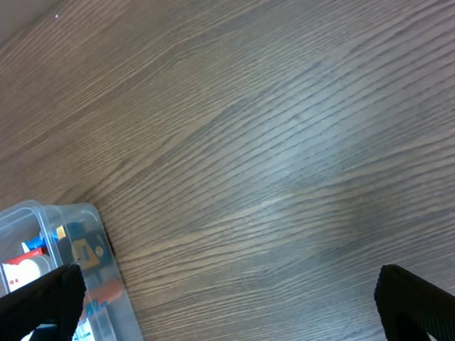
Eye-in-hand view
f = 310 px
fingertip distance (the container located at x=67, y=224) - 12.8in
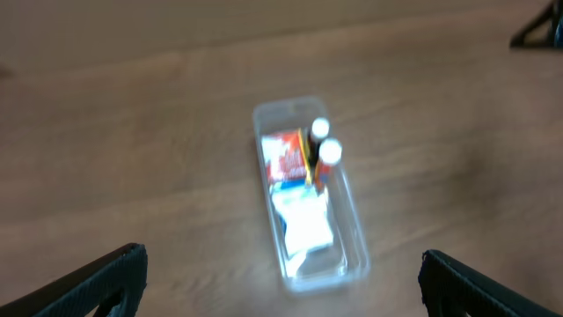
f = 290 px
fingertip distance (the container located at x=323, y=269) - 17.4in
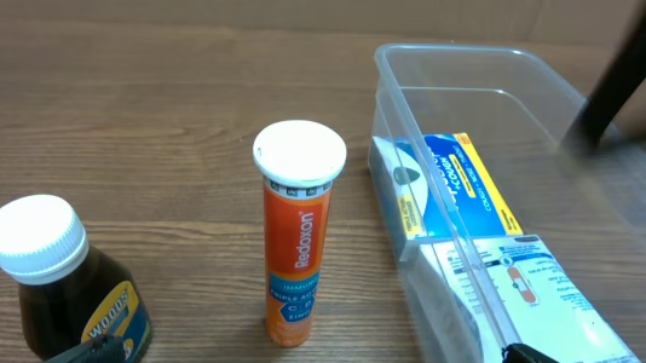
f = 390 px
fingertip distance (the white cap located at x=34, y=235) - 4.3in
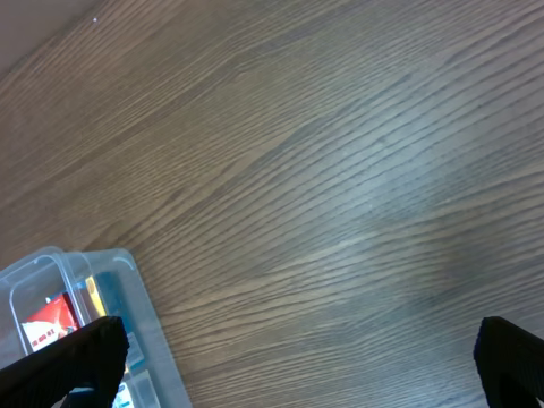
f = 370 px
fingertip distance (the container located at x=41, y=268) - 15.5in
